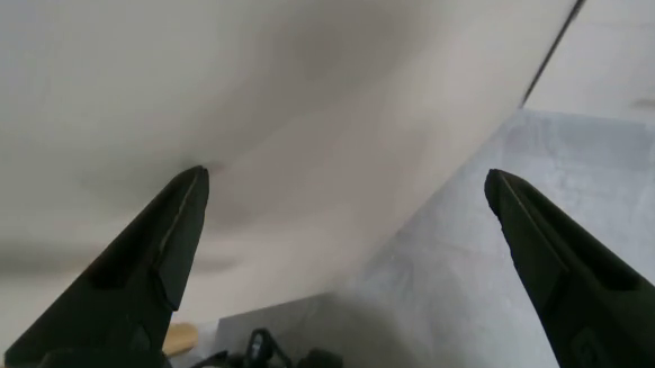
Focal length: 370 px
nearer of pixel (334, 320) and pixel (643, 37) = pixel (643, 37)
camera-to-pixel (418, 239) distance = 64.8 cm
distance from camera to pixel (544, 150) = 62.4 cm
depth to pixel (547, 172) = 61.5 cm
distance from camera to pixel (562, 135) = 62.2 cm
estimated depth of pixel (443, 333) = 60.4 cm
